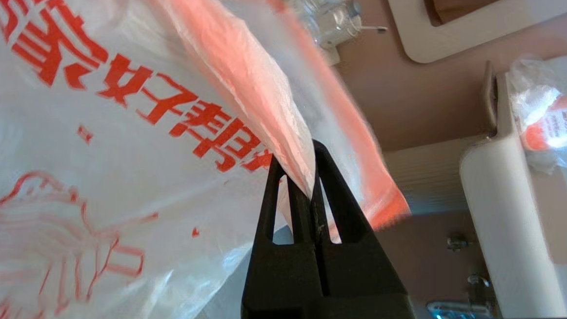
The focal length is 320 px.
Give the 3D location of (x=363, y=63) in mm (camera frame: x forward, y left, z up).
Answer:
(893, -218, 266)

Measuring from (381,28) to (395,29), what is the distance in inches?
1.45

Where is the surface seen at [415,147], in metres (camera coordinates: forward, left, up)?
(0.873, -0.352, 0.034)

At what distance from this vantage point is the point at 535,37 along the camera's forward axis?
720 mm

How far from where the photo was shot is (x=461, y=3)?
29.60 inches

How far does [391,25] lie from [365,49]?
3.40 inches

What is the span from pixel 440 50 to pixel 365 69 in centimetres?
18.7

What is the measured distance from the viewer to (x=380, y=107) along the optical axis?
907 mm

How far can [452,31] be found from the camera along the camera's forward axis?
0.781 m

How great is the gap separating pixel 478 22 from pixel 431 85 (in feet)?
0.542

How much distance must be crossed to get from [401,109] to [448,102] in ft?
0.368

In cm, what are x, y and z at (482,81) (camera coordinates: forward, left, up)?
(77.3, -46.9, 18.4)

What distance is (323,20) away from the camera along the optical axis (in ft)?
2.308

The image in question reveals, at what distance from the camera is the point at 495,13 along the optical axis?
2.414 feet

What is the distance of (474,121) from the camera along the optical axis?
31.85 inches

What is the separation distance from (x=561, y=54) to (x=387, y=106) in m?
0.372

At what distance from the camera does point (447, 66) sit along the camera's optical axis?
807 millimetres

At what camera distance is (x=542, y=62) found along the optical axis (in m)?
0.703
